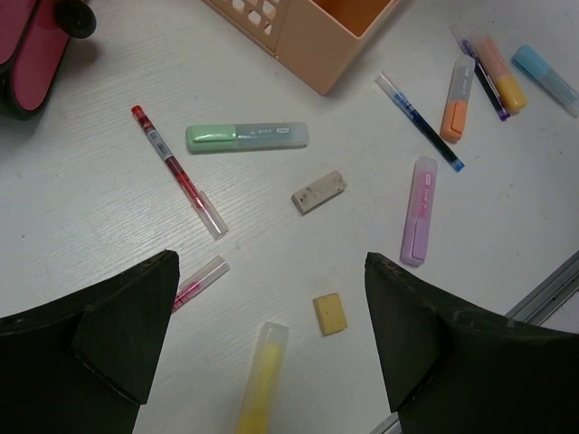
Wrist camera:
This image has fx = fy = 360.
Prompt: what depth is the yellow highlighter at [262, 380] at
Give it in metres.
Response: 0.293 m

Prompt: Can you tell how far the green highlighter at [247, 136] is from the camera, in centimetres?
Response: 33.6 cm

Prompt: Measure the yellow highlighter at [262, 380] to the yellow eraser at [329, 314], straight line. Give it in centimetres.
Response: 8.0 cm

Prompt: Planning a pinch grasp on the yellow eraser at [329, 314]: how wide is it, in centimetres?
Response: 2.4 cm

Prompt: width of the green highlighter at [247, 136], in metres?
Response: 0.026 m

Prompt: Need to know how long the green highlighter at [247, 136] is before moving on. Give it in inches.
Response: 4.7 in

